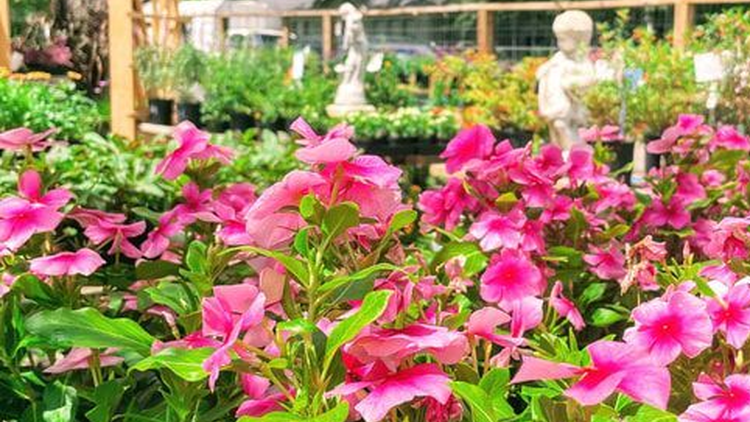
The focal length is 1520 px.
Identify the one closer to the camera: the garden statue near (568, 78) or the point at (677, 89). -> the garden statue near (568, 78)
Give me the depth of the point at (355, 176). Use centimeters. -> 164.9 centimeters
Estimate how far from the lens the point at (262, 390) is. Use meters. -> 1.590 meters
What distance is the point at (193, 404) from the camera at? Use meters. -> 1.663 meters
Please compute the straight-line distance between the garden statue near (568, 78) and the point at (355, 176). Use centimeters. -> 300.9 centimeters
